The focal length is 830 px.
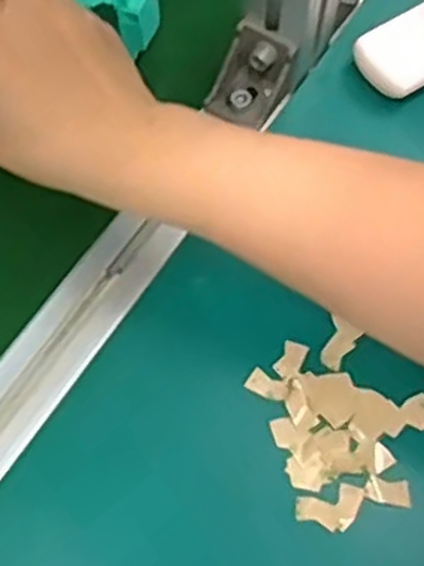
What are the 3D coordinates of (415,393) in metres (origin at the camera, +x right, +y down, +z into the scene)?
(0.098, 0.052, 0.409)

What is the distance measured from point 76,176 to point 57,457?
14.0cm

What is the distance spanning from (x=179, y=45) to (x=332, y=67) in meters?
0.116

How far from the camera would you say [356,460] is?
39.4 cm

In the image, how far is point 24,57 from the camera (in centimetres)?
35.3

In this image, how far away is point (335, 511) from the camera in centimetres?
38.5

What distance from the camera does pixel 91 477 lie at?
1.349 ft

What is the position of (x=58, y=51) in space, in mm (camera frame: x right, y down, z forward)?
(-67, -101, 356)

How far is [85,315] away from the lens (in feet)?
1.404

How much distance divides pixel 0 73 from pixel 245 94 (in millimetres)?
160

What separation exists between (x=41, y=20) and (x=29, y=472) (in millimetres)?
212

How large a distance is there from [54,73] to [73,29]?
0.092 feet

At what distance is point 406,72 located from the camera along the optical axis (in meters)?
0.469

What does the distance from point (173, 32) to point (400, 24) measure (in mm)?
153

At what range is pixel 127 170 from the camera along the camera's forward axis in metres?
0.357

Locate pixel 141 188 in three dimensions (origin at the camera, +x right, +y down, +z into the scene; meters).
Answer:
(-0.031, -0.041, 0.358)

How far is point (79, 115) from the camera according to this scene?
0.355 metres

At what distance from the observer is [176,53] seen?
21.41 inches
